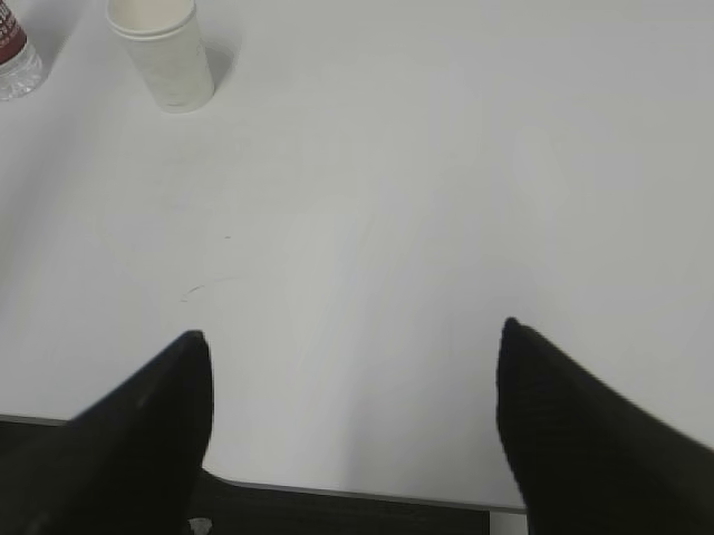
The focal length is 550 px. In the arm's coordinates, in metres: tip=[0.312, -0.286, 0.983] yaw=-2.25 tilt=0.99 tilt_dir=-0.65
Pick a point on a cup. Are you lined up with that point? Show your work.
Cup: at (165, 50)
Spot straight below the gripper: (368, 503)
Gap right in the picture ≈ -0.143 m
Gap up in the picture ≈ 0.304 m
Picture right, in the arm's axes = (cos(yaw), sin(yaw)) = (cos(-2.25), sin(-2.25)) = (-0.628, -0.778)
Picture up, in the arm's axes = (-sin(yaw), cos(yaw)) = (0.778, -0.628)
Move = gap right * picture right + gap up * picture up = -0.143 * (-0.628, -0.778) + 0.304 * (0.778, -0.628) = (0.326, -0.080) m
Target = tip + move = (0.312, -0.286) + (0.326, -0.080) = (0.638, -0.366) m
Length of the move = sqrt(0.326^2 + (-0.080)^2) = 0.336 m
Lined up (within 0.02 m)? 0.336 >= 0.02, so no
